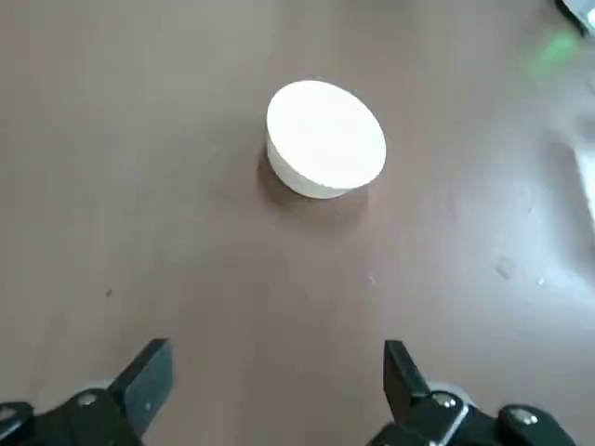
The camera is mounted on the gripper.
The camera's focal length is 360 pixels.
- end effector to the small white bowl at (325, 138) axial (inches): 9.4
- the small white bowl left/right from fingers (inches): 1.3 to the right
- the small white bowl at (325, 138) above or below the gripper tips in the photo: above
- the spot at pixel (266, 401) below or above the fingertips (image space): below
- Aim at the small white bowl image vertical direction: up
